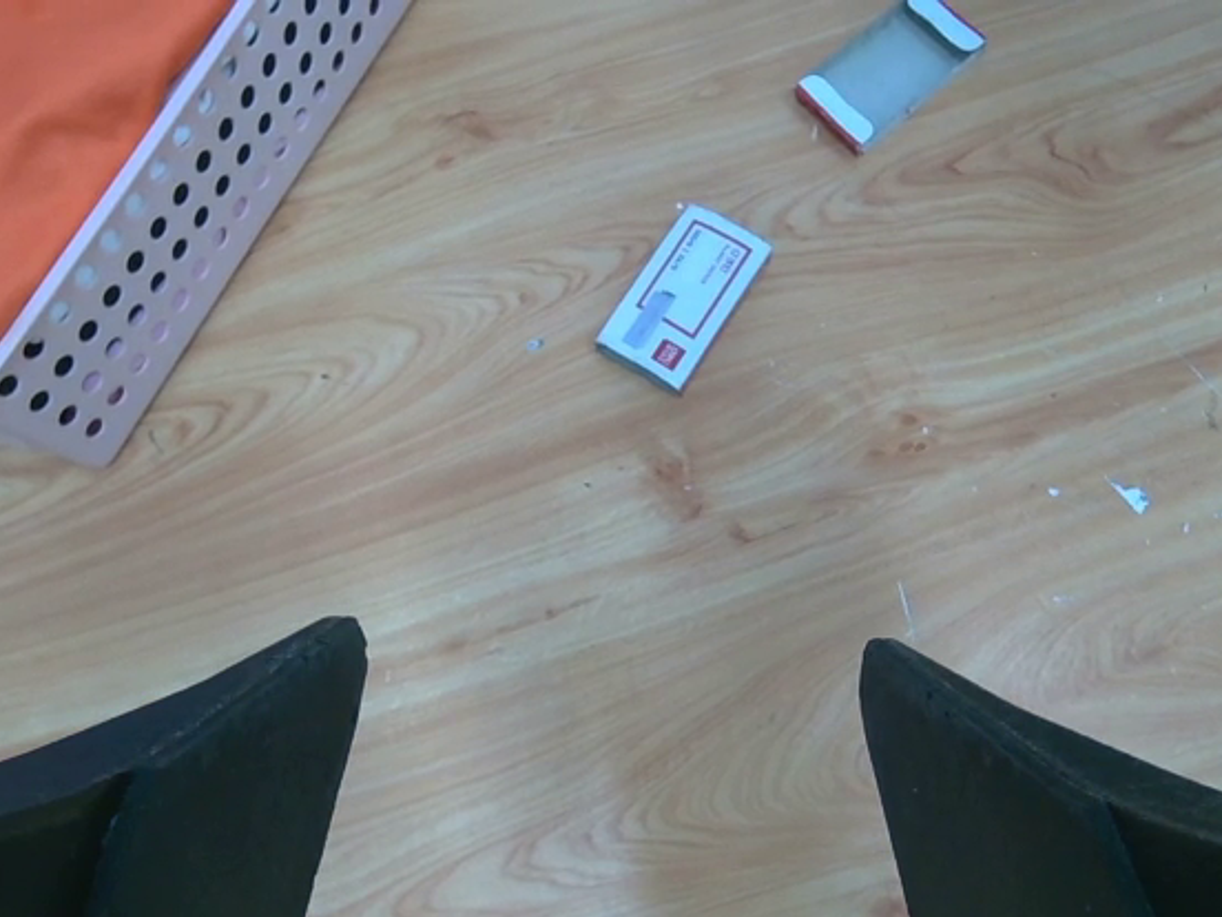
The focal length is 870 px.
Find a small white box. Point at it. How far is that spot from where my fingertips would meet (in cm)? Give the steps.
Where the fingertips would meet: at (606, 647), depth ≈ 14.9 cm
Small white box: at (665, 326), depth ≈ 33.0 cm
Forward = object depth - fingertip depth = 33.0 - 14.9 = 18.1 cm
Right of the fingertips ≈ 2.1 cm
Down from the fingertips ≈ -10.0 cm
Distance = √(forward² + right² + down²) = √(18.1² + 2.1² + (-10.0)²) = 20.8 cm
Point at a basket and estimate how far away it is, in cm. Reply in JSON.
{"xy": [98, 337], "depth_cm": 30.8}
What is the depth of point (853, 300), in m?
0.340
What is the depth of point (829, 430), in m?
0.330
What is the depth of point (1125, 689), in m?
0.302
